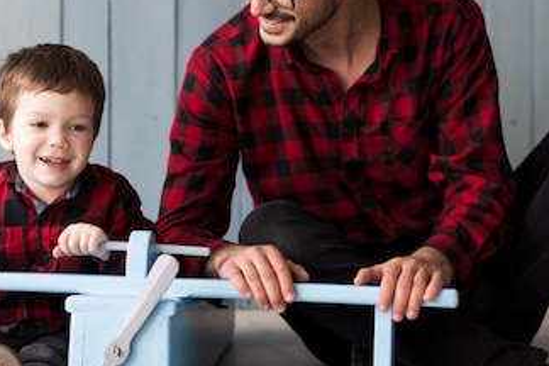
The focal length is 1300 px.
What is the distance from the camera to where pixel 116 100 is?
102 inches

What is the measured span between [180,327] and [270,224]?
22cm

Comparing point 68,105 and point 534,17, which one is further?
point 534,17

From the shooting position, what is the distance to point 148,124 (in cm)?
260

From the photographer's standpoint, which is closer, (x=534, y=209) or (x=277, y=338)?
(x=534, y=209)

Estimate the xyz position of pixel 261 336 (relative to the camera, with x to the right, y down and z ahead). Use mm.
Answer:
(-24, 287, 2446)

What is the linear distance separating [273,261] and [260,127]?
13.2 inches

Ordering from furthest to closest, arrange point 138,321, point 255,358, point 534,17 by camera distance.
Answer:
point 534,17
point 255,358
point 138,321

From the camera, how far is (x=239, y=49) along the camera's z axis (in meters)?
1.87

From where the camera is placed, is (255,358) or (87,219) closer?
(87,219)

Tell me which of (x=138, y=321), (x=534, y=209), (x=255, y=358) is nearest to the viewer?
(x=138, y=321)

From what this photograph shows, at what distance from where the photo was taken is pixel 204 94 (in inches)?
73.7

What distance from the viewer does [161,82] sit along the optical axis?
260 cm

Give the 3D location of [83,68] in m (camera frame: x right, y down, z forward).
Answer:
(-0.26, -0.16, 1.80)

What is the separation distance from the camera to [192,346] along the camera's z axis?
1.78 meters

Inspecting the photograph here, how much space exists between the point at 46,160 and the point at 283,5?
15.1 inches

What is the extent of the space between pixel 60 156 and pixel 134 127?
83 cm

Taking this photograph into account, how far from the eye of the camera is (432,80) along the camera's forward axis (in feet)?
6.11

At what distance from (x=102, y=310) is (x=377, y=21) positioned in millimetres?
601

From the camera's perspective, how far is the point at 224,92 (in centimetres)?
187

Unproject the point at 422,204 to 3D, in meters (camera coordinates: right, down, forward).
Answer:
(0.22, 0.03, 1.93)

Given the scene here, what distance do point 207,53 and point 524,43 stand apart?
1.00 metres

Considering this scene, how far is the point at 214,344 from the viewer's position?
6.72 feet
